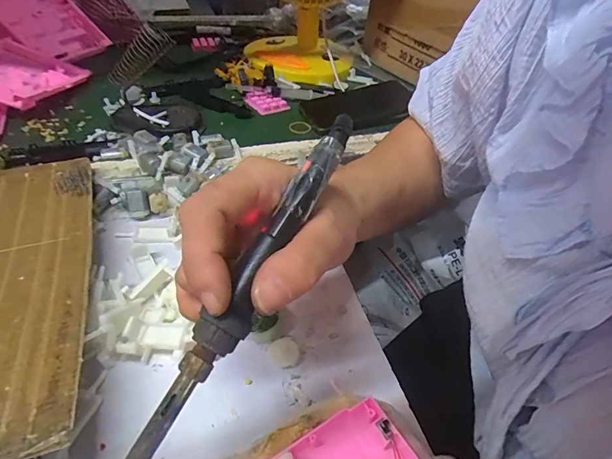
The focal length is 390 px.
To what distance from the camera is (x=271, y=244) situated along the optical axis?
175mm

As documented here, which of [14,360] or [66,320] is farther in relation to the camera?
[66,320]

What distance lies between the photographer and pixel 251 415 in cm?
25.4

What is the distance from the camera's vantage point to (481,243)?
25.0 centimetres

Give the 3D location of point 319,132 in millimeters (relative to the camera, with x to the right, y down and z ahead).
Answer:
(18, -132, 521)

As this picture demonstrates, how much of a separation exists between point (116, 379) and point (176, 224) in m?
0.146

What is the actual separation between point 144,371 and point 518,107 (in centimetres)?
29.8

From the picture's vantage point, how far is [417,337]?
0.468 metres

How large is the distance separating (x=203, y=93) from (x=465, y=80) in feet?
1.454

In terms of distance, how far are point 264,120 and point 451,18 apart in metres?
0.335

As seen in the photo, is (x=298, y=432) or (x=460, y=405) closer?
(x=298, y=432)

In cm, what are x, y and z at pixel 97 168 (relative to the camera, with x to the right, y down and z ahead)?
(-22.5, -6.6, 41.7)

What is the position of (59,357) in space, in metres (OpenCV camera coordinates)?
(-0.144, 0.075, 0.227)

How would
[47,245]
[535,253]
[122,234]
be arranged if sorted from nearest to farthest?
[535,253] → [47,245] → [122,234]

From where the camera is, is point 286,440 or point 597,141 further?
point 286,440

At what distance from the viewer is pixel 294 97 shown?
1.919 ft

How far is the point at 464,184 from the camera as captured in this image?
0.334m

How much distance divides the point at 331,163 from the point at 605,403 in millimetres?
175

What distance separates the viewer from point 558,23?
0.189 meters

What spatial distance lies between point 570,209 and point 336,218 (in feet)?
0.388

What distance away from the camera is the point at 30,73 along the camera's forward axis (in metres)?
0.551

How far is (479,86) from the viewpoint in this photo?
0.783 ft

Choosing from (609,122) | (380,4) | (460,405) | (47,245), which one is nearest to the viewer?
(609,122)
